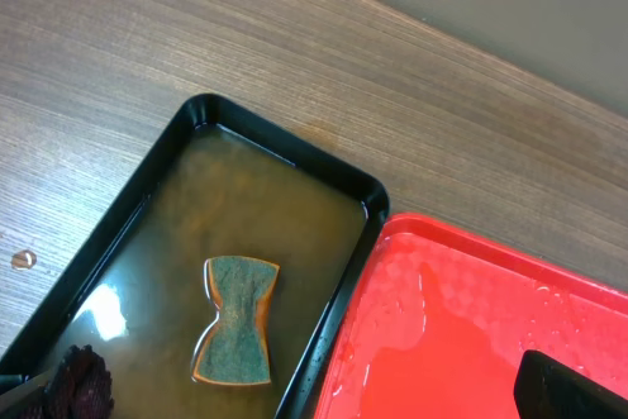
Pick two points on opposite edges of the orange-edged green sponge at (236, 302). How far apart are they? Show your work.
Actual size: about 9.1 cm
Endpoints: (229, 385), (240, 256)
Apparent size = sqrt((240 - 229)^2 + (385 - 256)^2) = 129 px
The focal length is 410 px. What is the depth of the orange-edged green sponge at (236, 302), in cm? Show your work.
Depth = focal length * actual size / apparent size = 410 * 9.1 / 129 = 28.9 cm
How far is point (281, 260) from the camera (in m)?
0.341
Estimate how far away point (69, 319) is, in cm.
29.7
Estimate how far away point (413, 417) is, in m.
0.328
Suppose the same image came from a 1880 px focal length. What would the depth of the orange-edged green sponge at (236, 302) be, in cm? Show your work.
Depth = focal length * actual size / apparent size = 1880 * 9.1 / 129 = 132.6 cm
